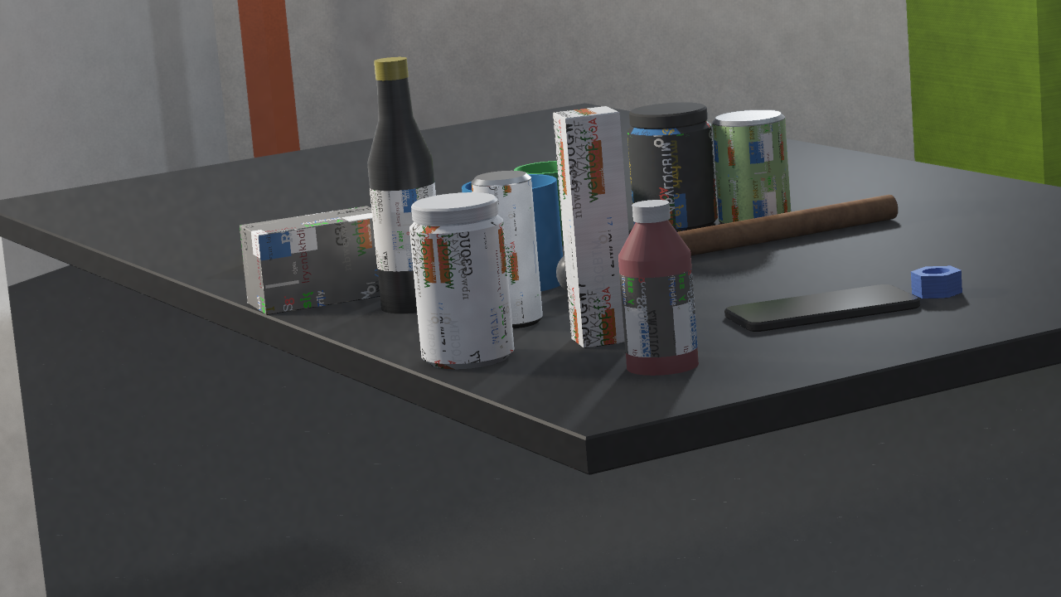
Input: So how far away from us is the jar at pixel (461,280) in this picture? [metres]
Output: 2.31
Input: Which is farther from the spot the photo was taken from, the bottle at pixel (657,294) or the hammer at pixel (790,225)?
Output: hammer
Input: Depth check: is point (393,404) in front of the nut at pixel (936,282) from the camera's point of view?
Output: no
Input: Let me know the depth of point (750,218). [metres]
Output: 2.81
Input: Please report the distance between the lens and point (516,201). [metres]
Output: 2.44
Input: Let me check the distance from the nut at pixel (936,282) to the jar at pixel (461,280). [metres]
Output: 0.43
